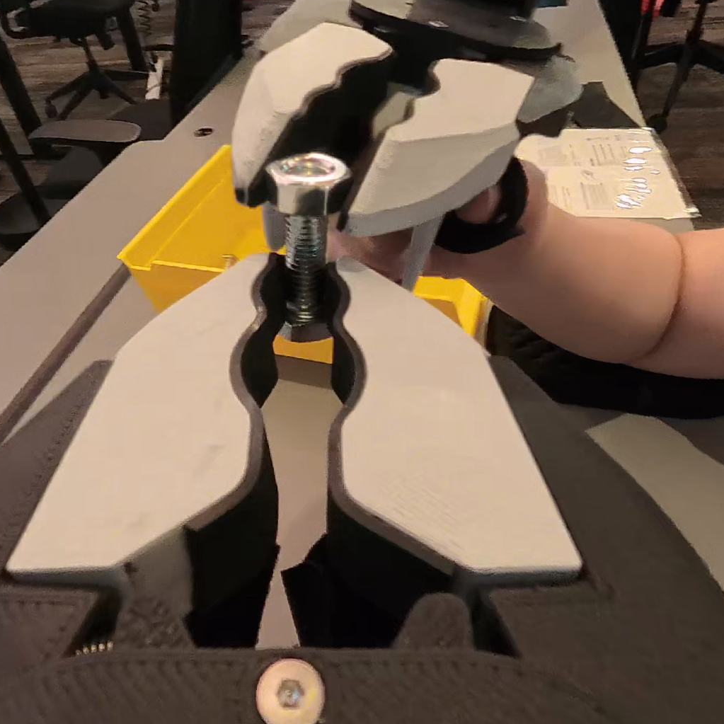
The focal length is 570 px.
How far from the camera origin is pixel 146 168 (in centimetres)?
78.4

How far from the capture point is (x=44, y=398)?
1.609 ft

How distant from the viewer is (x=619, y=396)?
446 millimetres

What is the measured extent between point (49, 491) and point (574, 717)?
62 millimetres

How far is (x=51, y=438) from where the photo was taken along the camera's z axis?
7.8cm

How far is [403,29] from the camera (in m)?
0.176

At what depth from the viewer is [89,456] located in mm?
76

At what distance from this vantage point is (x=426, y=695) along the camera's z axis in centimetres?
5.5

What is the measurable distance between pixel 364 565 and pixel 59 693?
0.036m

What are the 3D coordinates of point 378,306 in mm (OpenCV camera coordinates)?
(2, -11, 107)

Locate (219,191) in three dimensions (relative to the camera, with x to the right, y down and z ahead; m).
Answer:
(-0.157, -0.188, 0.585)

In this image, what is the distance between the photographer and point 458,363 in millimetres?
96

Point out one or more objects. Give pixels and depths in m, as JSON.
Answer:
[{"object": "grey table", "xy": [41, 355], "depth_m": 0.528}, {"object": "silver hex bolt", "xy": [303, 253], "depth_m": 0.120}, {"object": "yellow bin", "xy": [195, 230], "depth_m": 0.552}]
